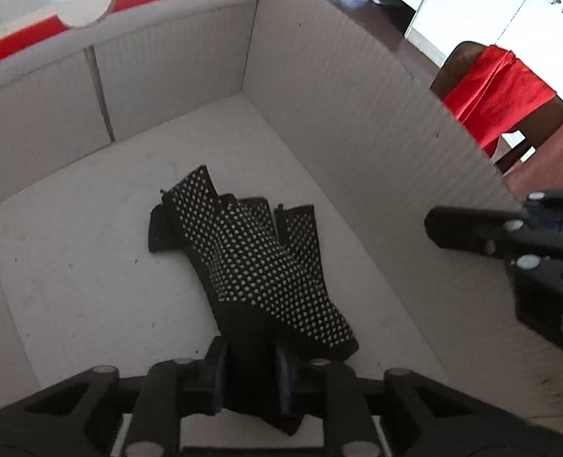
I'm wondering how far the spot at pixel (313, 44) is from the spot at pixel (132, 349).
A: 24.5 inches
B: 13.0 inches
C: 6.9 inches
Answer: C
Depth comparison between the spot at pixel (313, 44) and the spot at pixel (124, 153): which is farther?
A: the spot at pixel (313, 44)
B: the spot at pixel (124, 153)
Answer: B
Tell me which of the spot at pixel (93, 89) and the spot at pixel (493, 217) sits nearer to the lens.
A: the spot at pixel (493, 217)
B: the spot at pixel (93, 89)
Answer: A
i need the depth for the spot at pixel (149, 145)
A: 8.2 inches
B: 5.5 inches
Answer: A
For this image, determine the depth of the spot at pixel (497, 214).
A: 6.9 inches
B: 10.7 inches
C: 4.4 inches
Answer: C
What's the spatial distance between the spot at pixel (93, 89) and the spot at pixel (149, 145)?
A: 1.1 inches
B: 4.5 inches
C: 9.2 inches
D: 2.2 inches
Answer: D
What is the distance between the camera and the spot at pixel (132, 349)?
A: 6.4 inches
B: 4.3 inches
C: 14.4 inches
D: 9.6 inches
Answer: A
